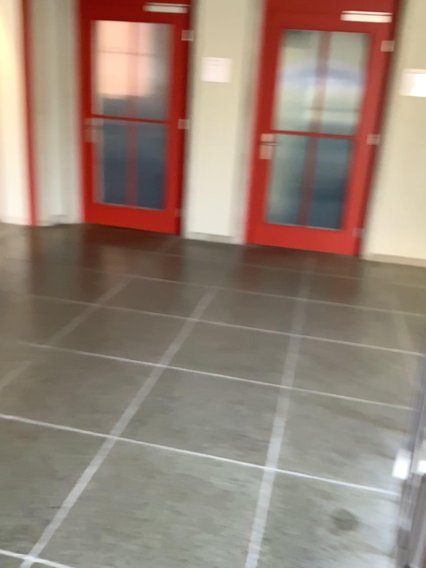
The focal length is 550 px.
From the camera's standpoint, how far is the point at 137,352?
10.3 feet

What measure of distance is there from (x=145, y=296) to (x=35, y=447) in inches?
70.1

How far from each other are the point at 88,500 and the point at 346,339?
6.62 ft

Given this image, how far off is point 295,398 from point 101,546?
4.19 ft

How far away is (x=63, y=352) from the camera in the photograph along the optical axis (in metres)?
3.08

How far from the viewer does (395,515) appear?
2.04 metres

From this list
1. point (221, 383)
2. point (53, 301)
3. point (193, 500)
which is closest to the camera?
point (193, 500)

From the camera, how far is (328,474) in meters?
2.24

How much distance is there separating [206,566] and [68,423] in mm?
954

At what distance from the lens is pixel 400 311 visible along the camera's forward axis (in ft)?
13.1

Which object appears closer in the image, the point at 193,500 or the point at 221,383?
the point at 193,500

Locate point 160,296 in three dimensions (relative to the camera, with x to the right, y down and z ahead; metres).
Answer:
(-0.38, 0.09, 3.96)

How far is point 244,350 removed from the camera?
3.26 meters

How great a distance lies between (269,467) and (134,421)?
65 centimetres

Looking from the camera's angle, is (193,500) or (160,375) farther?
(160,375)

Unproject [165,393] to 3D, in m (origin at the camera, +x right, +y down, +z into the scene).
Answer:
(-0.24, 0.55, 2.74)

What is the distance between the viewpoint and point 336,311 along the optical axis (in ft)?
12.9

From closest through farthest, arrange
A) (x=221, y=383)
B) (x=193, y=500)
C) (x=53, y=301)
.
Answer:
1. (x=193, y=500)
2. (x=221, y=383)
3. (x=53, y=301)

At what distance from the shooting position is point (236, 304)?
12.9 feet

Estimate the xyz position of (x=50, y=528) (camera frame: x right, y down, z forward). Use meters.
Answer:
(-0.55, 0.83, 1.88)

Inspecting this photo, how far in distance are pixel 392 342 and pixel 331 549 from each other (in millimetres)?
1865

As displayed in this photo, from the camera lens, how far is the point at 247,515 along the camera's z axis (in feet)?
6.56
